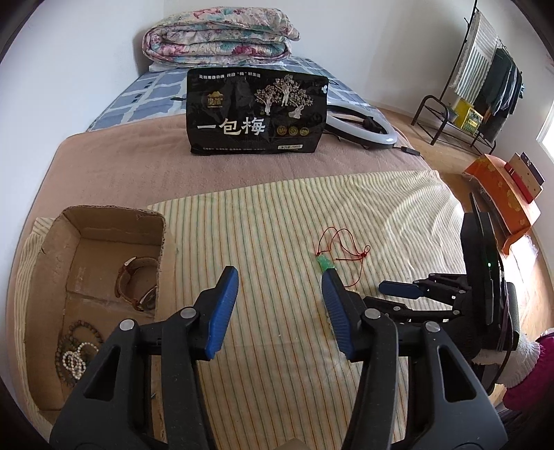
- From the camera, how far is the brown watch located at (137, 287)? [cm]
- 18.8 cm.
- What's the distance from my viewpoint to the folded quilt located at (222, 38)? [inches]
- 27.3 in.
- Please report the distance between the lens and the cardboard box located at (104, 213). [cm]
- 17.9 cm.
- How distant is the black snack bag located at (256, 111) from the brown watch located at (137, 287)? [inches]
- 12.0 in.
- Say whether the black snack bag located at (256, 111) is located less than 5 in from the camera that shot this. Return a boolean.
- False
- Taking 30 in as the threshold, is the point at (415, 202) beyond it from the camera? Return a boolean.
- False
